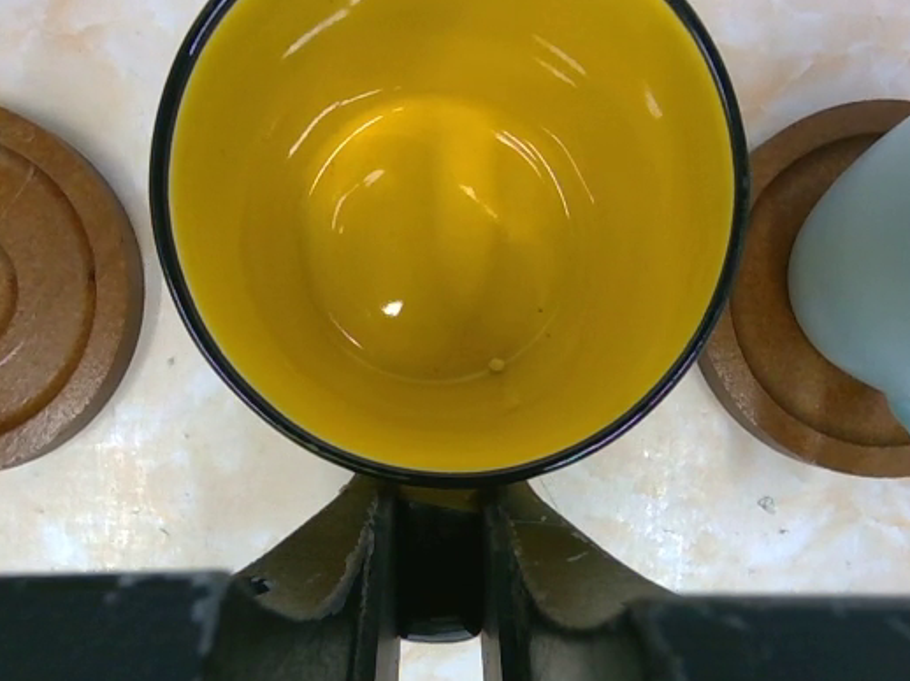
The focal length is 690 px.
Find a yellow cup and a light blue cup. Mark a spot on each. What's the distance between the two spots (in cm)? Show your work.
Yellow cup: pixel (448, 171), depth ≈ 14.8 cm
Light blue cup: pixel (893, 253), depth ≈ 14.3 cm
Offset in the image plane ≈ 9.5 cm
Depth offset = 14.8 − 14.3 = 0.5 cm
Straight-line distance = √(offset in the image plane² + depth offset²) = √(9.5² + 0.5²) = 9.5 cm
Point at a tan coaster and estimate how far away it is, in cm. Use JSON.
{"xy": [6, 262], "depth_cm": 19.8}
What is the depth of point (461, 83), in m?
0.138
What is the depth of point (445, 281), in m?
0.151
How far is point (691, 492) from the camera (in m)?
0.206
